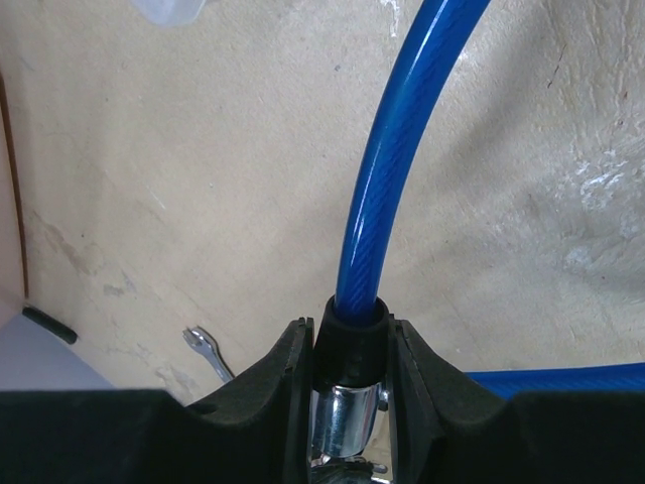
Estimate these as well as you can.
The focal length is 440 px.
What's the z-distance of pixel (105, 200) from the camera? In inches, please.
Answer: Around 13.1 inches.
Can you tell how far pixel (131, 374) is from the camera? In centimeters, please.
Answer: Around 57.9 centimeters.
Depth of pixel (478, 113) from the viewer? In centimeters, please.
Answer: Around 15.6 centimeters.
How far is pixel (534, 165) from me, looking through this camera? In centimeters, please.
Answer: Around 15.6 centimeters.
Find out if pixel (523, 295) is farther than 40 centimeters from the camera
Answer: No.
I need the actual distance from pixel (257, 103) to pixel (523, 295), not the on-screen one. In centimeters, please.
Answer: Around 15.2 centimeters.
